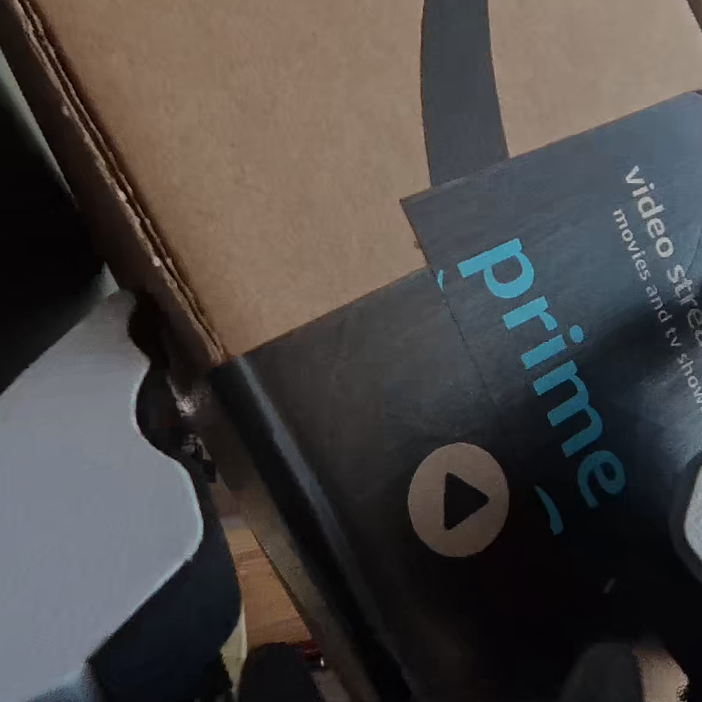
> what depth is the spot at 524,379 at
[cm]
10.9 cm
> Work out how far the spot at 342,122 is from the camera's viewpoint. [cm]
11.2 cm
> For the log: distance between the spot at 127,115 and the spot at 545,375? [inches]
3.2 in
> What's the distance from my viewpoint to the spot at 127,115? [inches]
4.2 in
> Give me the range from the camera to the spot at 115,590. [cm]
7.2 cm
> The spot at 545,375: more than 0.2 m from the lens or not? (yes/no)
No
